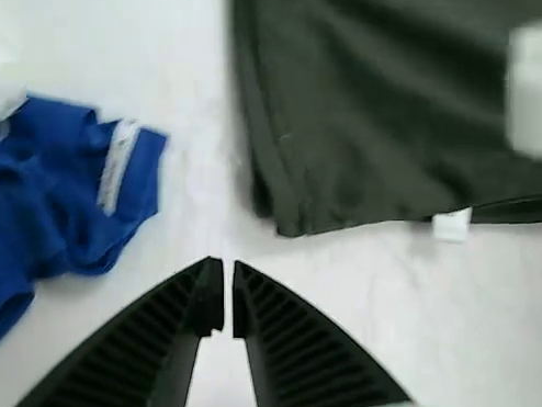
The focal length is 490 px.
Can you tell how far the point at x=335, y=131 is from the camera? Approximately 252mm
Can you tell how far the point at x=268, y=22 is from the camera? Approximately 264mm
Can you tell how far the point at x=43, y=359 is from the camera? Approximately 261mm
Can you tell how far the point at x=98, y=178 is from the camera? Approximately 257mm
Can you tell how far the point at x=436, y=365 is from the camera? Approximately 241mm
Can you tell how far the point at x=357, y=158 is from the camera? Approximately 247mm
